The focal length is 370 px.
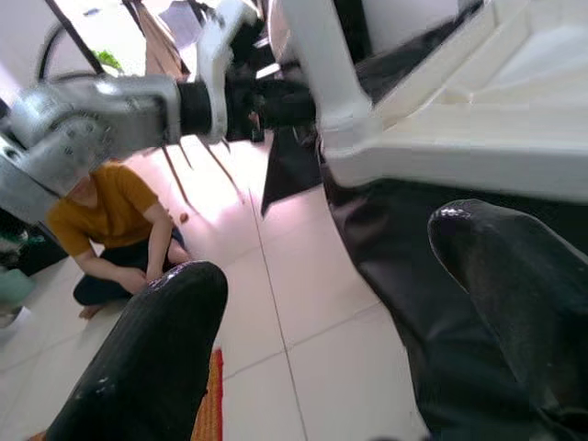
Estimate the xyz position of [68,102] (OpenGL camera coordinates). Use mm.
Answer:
(-150, 75, -245)

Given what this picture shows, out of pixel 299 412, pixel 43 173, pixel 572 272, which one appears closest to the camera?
pixel 572 272

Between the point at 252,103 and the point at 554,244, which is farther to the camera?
the point at 252,103

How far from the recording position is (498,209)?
0.274 ft

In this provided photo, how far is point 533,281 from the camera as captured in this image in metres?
0.07

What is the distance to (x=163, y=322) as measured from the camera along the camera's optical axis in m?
0.07

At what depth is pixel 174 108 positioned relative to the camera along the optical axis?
0.29m

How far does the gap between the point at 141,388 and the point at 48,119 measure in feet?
0.77

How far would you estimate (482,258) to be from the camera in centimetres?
8.1

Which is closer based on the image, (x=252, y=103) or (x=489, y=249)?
(x=489, y=249)

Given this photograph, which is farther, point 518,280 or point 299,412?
point 299,412

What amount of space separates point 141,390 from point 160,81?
0.28 meters

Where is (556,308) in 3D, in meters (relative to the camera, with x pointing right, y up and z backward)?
(0.043, -0.015, -0.060)

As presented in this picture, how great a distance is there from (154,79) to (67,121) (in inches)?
2.98

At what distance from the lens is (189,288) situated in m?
0.09

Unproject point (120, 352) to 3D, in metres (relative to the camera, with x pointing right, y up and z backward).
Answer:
(-0.030, -0.024, -0.064)

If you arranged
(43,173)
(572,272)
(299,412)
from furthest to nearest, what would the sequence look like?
1. (299,412)
2. (43,173)
3. (572,272)

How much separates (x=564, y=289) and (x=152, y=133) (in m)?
0.29

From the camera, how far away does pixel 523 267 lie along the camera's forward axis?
6.9 cm

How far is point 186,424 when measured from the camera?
76 millimetres

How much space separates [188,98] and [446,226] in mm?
256

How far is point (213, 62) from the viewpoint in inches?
11.41
